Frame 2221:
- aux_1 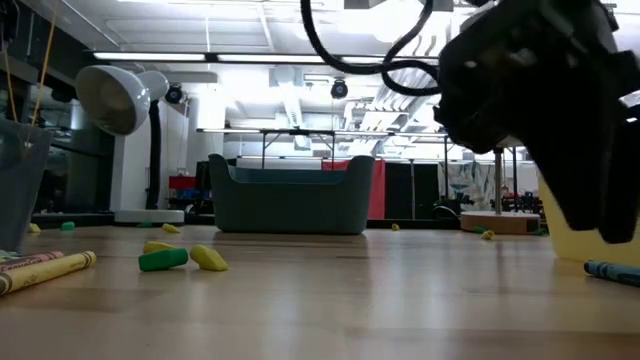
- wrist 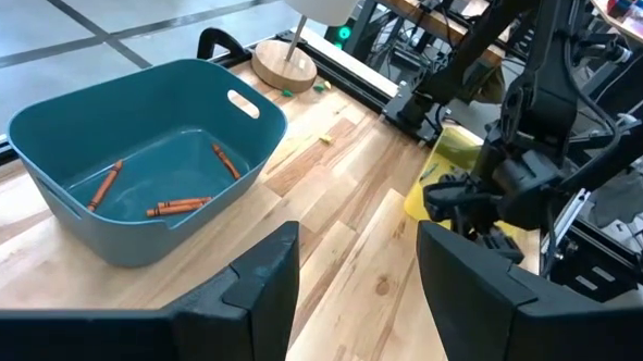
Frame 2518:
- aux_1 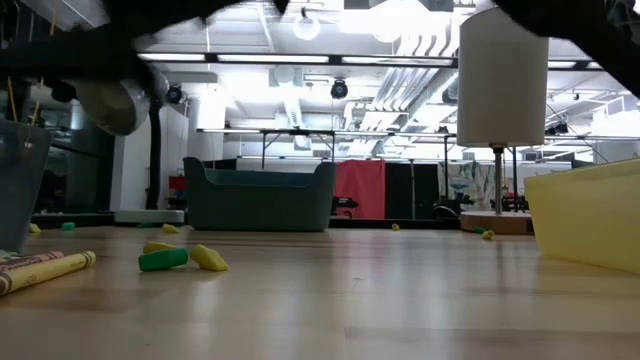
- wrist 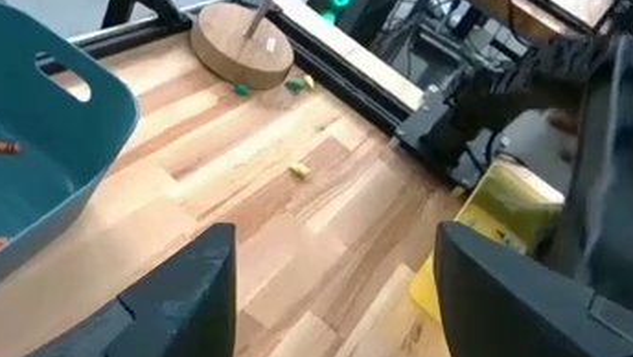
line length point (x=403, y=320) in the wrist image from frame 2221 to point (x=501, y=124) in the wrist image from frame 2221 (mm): 288
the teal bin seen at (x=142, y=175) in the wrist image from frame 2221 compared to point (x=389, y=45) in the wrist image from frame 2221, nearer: teal bin seen at (x=142, y=175) in the wrist image from frame 2221
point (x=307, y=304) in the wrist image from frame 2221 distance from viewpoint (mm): 448
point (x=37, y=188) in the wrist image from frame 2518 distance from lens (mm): 509
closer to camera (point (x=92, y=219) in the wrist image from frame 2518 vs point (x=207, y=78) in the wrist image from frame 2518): point (x=92, y=219) in the wrist image from frame 2518
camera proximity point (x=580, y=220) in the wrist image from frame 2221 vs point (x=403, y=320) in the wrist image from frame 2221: point (x=403, y=320) in the wrist image from frame 2221
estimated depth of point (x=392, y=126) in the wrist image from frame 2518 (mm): 846
